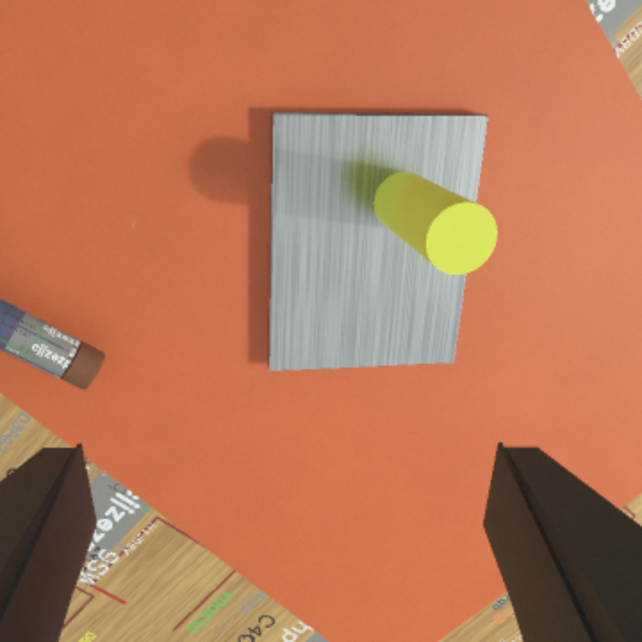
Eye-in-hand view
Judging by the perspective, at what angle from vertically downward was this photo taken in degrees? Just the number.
25
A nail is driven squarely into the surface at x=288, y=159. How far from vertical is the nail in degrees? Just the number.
0
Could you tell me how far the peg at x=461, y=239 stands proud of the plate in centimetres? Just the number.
6
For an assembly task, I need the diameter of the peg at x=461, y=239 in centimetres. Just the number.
2
